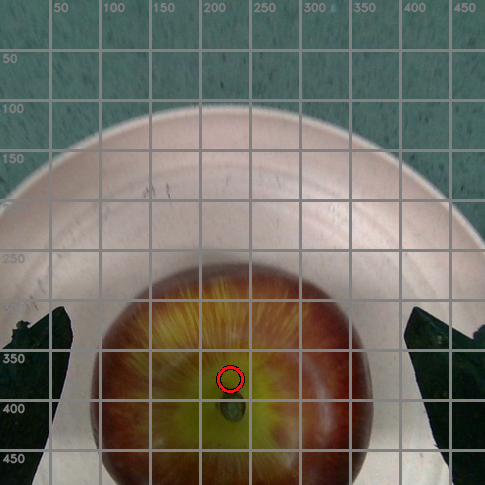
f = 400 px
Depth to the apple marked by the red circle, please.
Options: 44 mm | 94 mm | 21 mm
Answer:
94 mm
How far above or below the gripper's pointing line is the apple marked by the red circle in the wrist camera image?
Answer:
7 mm down.
